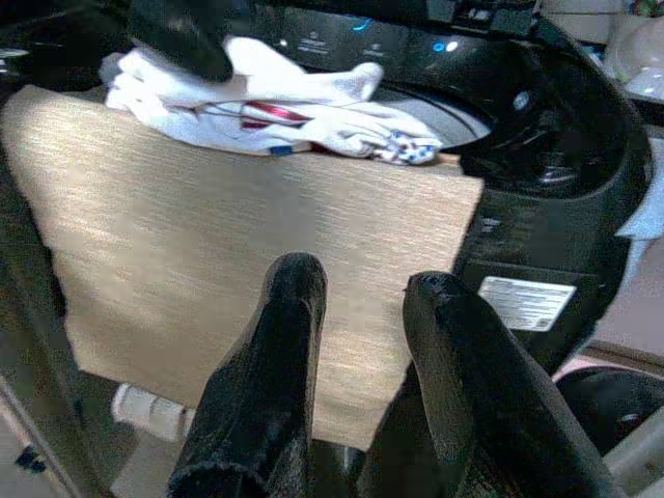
### Depth-wise, how much farther is the spot at pixel x=427, y=161 than the spot at pixel x=153, y=89?
The spot at pixel x=427, y=161 is farther by 4.2 centimetres.

### Based on this photo, what's the distance between the spot at pixel x=153, y=89 and the spot at pixel x=645, y=229?
Just about 32.3 centimetres.

### Not the pixel distance, the real one: how far is the spot at pixel x=352, y=123 from the spot at pixel x=128, y=308?
That's roughly 25.7 centimetres.

### Tell me if the spot at pixel x=352, y=123 is farther away than the spot at pixel x=128, y=308. Answer yes or no.
no

### What's the distance to the spot at pixel x=645, y=229 from the camera position?
About 26.0 centimetres from the camera.

### Say how much deeper the spot at pixel x=114, y=359 sits than the spot at pixel x=83, y=201.
Looks like 9.7 centimetres.

